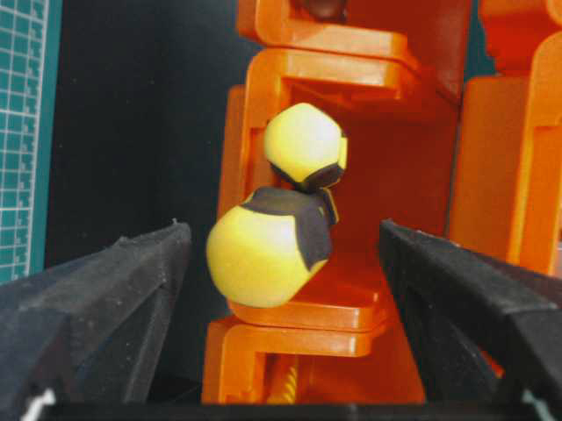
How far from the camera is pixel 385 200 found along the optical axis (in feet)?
1.16

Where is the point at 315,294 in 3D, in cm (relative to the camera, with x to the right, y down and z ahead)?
(1.5, 3.1, 23.2)

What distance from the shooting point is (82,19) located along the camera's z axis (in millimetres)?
317

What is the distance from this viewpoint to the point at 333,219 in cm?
21.4

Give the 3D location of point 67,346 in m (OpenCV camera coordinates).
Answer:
(-0.031, 0.019, 0.084)

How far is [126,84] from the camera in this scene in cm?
35.8

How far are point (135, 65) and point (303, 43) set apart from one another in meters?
0.19

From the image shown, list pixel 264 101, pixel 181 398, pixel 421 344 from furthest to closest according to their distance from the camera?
pixel 181 398
pixel 264 101
pixel 421 344

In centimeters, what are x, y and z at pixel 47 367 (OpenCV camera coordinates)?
(-3.2, 2.1, 7.9)

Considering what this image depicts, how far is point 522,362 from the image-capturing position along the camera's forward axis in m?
0.08

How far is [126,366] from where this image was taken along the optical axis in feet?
0.39

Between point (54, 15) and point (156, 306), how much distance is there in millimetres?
228

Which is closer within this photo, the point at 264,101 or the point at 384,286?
the point at 264,101

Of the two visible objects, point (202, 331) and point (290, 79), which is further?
point (202, 331)

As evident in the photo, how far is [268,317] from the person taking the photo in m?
0.22

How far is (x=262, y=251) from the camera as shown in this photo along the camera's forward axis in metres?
0.14

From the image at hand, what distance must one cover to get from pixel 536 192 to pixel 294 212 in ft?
0.27

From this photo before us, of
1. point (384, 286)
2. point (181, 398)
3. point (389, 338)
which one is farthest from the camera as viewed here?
point (181, 398)

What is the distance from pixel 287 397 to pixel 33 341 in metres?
0.18

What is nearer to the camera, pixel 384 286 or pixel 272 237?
pixel 272 237

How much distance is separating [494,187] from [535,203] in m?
0.02

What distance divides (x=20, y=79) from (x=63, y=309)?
233 millimetres

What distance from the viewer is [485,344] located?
0.308 ft
